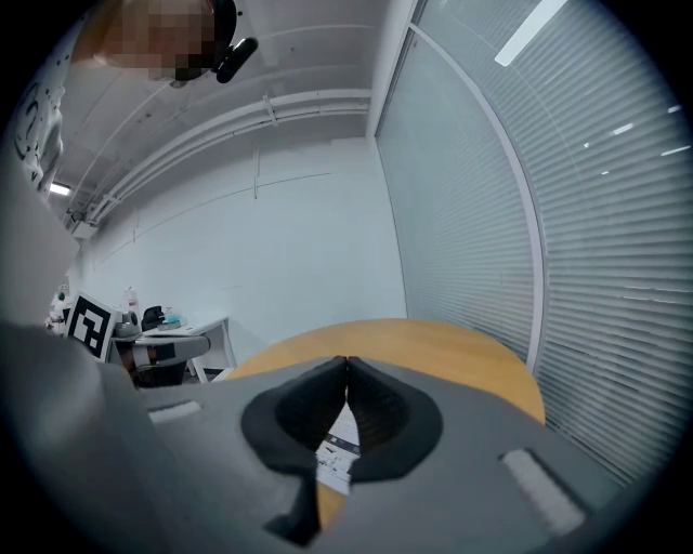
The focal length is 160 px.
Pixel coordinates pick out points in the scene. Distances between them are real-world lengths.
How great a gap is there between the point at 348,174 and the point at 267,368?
1881 millimetres

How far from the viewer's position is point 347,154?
5.370 feet

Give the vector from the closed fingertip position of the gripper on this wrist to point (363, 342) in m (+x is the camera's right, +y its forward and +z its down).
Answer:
(0.077, 0.578, 0.227)

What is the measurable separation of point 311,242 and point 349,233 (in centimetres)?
39.9

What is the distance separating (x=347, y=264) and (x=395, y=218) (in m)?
0.640

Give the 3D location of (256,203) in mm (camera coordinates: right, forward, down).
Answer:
(-1021, 1601, -837)

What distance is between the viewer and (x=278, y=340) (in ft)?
5.360

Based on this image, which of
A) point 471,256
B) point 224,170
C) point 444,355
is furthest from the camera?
point 224,170

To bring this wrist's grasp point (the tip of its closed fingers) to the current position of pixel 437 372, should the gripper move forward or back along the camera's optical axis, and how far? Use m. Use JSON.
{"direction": "forward", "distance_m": 0.281}

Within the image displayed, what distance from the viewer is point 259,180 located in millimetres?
1601

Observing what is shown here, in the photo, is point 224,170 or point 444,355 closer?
point 444,355

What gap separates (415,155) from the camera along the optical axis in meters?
0.848

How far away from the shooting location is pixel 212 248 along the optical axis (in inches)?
61.91

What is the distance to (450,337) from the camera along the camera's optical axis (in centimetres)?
57.4

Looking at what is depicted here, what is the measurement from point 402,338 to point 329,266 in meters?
1.117

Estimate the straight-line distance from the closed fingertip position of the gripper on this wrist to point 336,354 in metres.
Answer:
0.551

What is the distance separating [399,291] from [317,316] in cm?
85.0

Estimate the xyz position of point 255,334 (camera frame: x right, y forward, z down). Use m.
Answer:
(-1.022, 1.620, 0.626)

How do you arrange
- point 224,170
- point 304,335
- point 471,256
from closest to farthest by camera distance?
point 471,256, point 304,335, point 224,170

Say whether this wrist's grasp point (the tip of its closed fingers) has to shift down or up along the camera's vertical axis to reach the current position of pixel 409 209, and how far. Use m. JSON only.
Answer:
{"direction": "up", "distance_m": 0.554}

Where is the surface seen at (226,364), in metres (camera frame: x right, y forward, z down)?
(-1.473, 1.598, 1.049)

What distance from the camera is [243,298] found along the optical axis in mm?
1608

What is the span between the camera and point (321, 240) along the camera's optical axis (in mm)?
1628

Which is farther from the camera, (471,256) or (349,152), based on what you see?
(349,152)

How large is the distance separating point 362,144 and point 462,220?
1717mm

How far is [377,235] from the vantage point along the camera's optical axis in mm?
1595

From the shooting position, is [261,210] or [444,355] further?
[261,210]
